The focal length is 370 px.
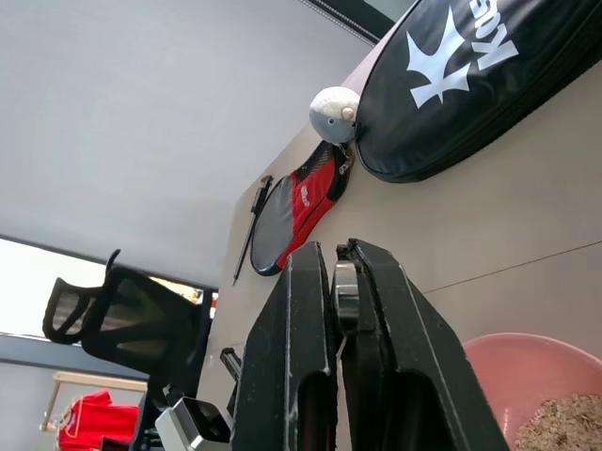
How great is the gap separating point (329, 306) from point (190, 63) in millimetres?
951

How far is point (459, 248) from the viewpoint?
0.293 metres

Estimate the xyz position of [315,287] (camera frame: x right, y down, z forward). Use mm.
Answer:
(4, 12, 73)

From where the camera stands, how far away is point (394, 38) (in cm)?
42.4

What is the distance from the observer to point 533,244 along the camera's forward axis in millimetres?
240

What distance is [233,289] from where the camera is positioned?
2.565 ft

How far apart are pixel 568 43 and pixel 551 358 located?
0.644 ft

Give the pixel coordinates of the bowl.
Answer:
(526, 371)

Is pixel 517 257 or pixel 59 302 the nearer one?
pixel 517 257

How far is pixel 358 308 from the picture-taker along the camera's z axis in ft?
0.216

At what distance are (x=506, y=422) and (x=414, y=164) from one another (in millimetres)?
221

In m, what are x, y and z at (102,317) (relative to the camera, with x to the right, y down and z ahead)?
(-0.665, 0.316, 1.258)

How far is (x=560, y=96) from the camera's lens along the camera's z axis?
252 mm

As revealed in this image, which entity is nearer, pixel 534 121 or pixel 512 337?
pixel 512 337

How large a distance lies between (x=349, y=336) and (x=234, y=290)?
28.75 inches

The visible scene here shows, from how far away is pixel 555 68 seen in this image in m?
0.243

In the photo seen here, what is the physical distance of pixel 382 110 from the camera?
0.410 metres

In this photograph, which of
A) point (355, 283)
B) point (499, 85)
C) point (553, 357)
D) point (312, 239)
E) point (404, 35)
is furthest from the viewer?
point (312, 239)
